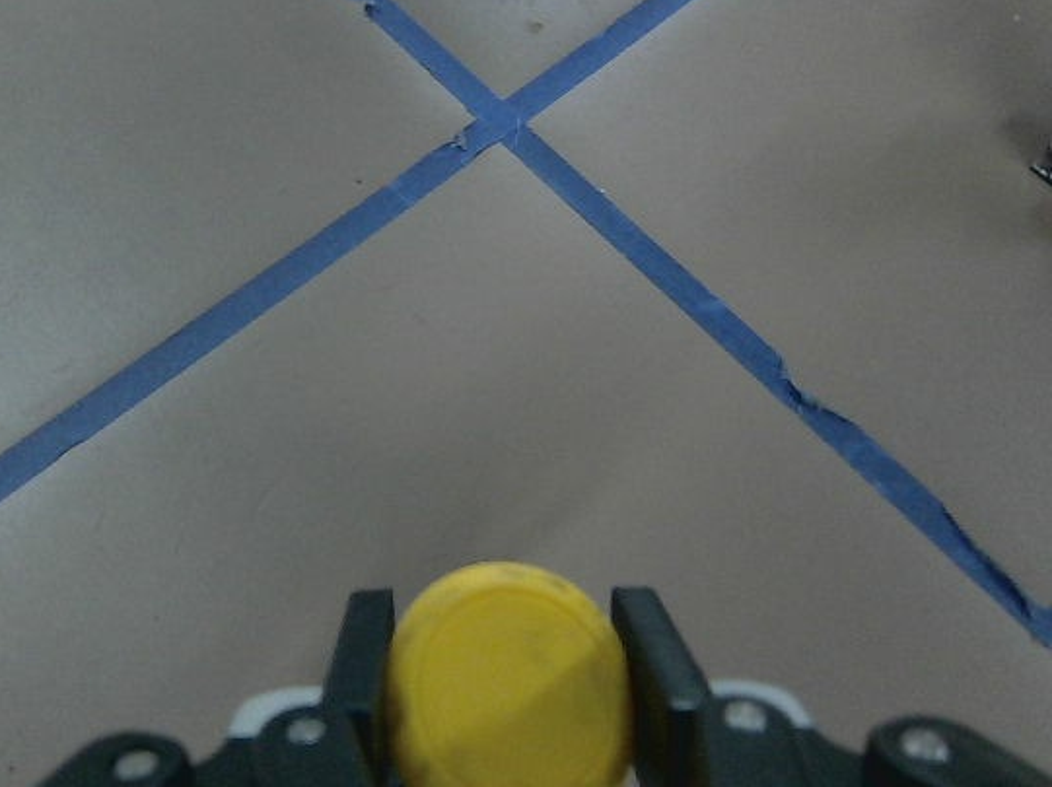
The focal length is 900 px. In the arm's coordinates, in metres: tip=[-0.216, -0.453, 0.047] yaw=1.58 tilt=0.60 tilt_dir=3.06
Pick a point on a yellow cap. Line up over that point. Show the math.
Yellow cap: pixel (504, 671)
Where the gripper would land: (500, 646)
Error right in the picture ~ -0.003 m
Error up in the picture ~ -0.008 m
Picture right, in the arm's axes = (cos(yaw), sin(yaw)) = (cos(1.58), sin(1.58)) = (-0.009, 1.000)
Picture up, in the arm's axes = (-sin(yaw), cos(yaw)) = (-1.000, -0.009)
Move = error right * picture right + error up * picture up = -0.003 * (-0.009, 1.000) + (-0.008) * (-1.000, -0.009) = (0.008, -0.003) m
New position = tip + move = (-0.216, -0.453) + (0.008, -0.003) = (-0.208, -0.456) m
Distance to move = sqrt(0.008**2 + (-0.003)**2) = 0.009 m
Lined up before the move (within 0.02 m)? 0.009 < 0.02, so yes
